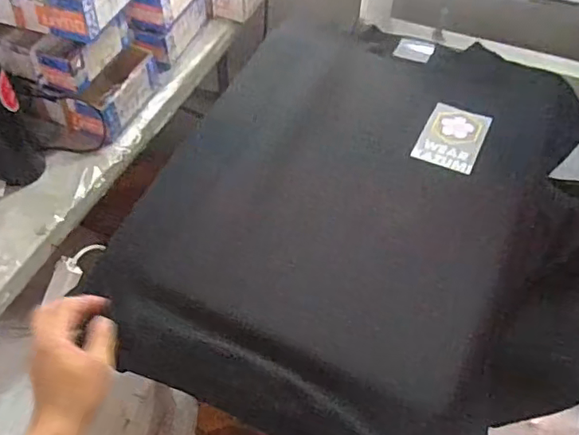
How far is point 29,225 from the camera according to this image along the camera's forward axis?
0.822 m

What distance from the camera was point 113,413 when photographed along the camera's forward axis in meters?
0.900

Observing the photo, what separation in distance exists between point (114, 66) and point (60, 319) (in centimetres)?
62.4

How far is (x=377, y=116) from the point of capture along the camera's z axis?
78.8 cm

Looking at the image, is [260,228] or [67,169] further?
[67,169]

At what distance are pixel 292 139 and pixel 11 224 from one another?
0.451 m

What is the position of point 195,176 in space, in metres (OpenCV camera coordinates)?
(-0.119, -0.052, 0.699)

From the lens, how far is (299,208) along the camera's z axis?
0.712m

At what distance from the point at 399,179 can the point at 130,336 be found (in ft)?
1.248

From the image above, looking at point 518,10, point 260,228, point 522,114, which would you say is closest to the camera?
point 260,228

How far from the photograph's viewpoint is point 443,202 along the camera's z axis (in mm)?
696

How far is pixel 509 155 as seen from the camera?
745 millimetres

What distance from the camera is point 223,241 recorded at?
2.234ft

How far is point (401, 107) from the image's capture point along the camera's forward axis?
792mm

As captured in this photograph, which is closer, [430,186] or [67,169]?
[430,186]

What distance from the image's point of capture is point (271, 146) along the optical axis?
0.755 m

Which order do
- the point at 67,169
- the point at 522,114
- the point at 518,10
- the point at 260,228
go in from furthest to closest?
the point at 518,10
the point at 67,169
the point at 522,114
the point at 260,228

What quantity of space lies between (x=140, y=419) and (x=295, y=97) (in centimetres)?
62.9

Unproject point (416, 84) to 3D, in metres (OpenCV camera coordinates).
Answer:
(0.175, -0.186, 0.820)

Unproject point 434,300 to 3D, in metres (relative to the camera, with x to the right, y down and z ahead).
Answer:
(0.157, 0.092, 0.635)

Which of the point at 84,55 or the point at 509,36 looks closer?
the point at 84,55

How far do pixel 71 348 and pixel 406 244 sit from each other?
1.300ft

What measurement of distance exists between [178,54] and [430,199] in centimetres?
60.1
